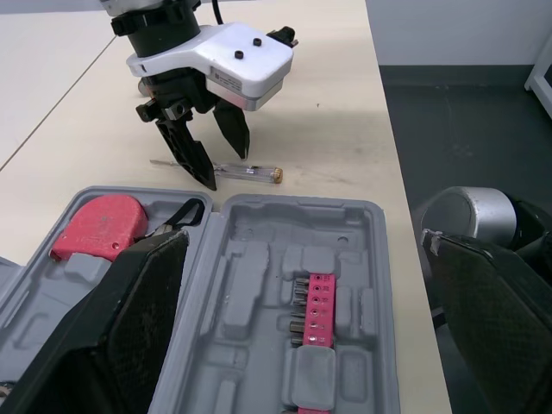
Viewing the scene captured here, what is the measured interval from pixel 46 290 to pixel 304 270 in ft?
0.589

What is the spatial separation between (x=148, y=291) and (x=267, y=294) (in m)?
0.156

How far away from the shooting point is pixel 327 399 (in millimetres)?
174

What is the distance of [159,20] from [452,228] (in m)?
0.312

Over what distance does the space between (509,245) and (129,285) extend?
1.137 feet

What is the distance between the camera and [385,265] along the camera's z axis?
0.732ft

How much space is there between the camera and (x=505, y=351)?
6.8 centimetres

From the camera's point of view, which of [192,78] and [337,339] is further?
[192,78]

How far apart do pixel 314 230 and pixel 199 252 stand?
84mm

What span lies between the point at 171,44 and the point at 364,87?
236mm

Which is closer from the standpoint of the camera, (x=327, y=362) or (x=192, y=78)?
(x=327, y=362)

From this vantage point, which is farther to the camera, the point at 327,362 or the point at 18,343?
the point at 18,343

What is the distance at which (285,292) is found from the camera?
0.722ft

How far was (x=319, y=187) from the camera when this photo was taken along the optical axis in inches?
11.55

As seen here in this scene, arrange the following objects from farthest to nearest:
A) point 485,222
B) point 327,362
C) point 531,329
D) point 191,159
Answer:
point 485,222
point 191,159
point 327,362
point 531,329

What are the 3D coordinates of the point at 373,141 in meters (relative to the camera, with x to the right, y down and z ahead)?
(0.088, -0.063, 0.327)

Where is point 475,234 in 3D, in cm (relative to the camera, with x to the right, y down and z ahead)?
(18.0, 2.4, 31.6)

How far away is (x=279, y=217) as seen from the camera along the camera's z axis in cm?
26.2

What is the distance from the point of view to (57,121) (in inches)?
15.31

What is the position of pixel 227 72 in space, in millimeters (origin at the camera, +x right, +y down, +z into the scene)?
(-31, -79, 198)

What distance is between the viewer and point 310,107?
0.368 metres

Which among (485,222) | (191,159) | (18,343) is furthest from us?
(485,222)

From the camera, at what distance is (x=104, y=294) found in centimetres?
6.3
